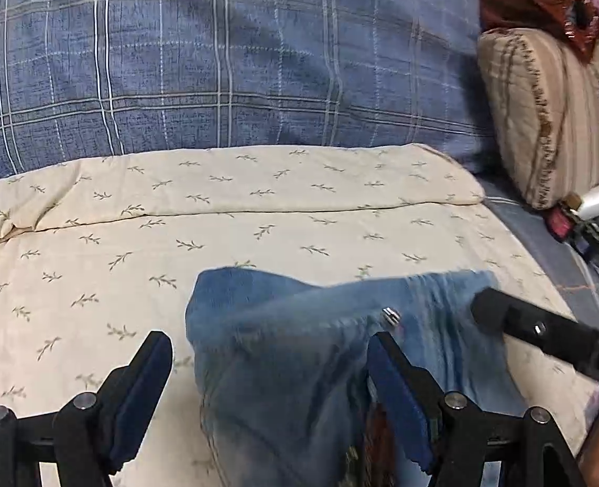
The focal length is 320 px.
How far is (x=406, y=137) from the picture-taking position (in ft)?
1.58

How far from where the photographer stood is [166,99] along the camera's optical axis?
326 mm

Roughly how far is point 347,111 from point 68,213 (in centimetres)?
37.5

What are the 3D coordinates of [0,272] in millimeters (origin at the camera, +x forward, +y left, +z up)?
(204, 281, -26)

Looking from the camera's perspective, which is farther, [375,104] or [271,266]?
[375,104]

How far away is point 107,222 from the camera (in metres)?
0.28

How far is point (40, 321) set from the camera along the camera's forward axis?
0.627 ft

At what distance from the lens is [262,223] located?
30.1cm

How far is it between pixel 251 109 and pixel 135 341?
0.30 m

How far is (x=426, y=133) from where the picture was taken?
493 millimetres

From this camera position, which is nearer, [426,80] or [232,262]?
[232,262]

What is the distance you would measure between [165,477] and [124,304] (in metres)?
0.14

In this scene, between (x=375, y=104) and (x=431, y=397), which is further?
(x=375, y=104)

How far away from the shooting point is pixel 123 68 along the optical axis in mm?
289

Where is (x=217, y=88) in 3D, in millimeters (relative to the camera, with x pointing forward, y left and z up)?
(346, 95, 187)

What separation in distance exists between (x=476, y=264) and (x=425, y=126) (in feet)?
0.91

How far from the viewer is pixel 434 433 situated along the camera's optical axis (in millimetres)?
64

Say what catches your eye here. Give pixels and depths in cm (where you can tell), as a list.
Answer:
- striped beige cushion (556,112)
- cream quilt (58,269): 22.8 cm
- big blue plaid pillow (175,48): 30.6 cm
- jeans (295,363)
- metal button (390,313)
